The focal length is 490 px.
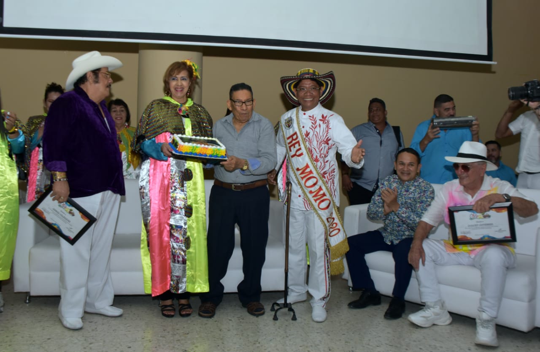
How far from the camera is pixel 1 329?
2.81m

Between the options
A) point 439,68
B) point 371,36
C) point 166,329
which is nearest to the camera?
point 166,329

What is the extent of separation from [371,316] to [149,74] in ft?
9.57

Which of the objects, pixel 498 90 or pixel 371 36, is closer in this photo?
pixel 371 36

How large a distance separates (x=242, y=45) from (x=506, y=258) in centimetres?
236

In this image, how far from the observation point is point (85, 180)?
2.83 metres

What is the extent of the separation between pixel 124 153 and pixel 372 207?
2.19 metres

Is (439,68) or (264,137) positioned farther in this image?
(439,68)

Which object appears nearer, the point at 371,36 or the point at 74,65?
the point at 74,65

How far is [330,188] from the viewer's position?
324cm

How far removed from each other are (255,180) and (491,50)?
2.68 metres

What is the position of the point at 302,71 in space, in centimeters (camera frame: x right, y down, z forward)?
(22, -70, 329)

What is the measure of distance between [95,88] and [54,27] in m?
0.97

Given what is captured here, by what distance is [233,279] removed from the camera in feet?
10.9

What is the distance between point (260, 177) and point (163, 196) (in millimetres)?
620

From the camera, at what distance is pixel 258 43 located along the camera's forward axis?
3846mm

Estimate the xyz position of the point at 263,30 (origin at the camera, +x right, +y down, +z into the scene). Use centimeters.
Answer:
(-5, -114, 386)

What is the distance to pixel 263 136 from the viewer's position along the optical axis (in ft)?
10.3

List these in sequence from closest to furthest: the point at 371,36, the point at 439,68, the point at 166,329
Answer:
the point at 166,329, the point at 371,36, the point at 439,68

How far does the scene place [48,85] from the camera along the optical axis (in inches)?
159

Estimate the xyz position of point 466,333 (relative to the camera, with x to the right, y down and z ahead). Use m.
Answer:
(1.17, 0.93, 2.92)

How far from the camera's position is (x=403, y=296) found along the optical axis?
320 cm

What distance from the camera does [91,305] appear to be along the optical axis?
306cm
